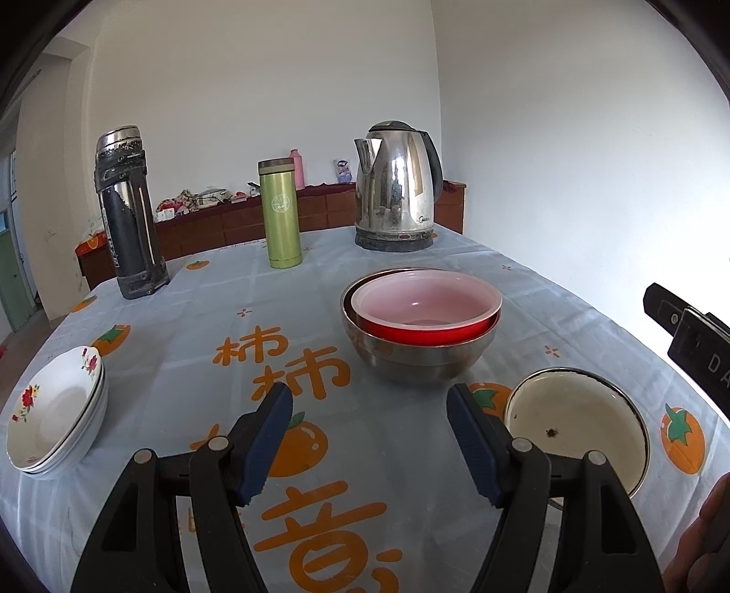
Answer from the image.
Now determine: point (306, 328) or point (553, 211), which is farther from the camera? Tell me briefly.
The farther one is point (553, 211).
how far away is point (400, 231) from the camera in this shot
Round it. Tell me briefly.
It's roughly 19 in from the lens.
Estimate how far from the lens point (549, 133) is. Round it. Tell me briefly.
Approximately 46 in.
Give the depth of point (518, 297) relative to the camera. Round it. Tell me briefly.
Roughly 13 in.
